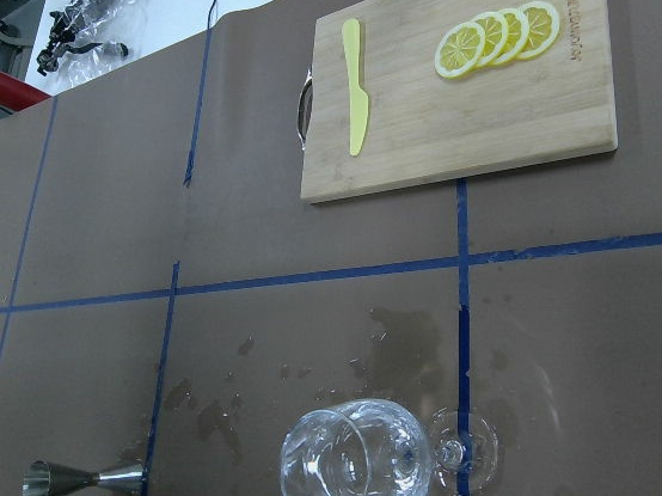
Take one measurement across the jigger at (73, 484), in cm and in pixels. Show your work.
True size ≈ 12.3 cm
Endpoints: (23, 484), (140, 484)
Size in pixels = 140 - 23 = 117 px
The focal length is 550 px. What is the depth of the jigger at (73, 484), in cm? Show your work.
Depth = focal length × true size / size in pixels = 550 × 12.3 / 117 = 57.8 cm
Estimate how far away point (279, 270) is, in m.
0.628
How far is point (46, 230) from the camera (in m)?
0.914
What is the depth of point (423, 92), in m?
0.566
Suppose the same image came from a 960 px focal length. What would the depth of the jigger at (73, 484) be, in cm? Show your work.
Depth = focal length × true size / size in pixels = 960 × 12.3 / 117 = 100.9 cm
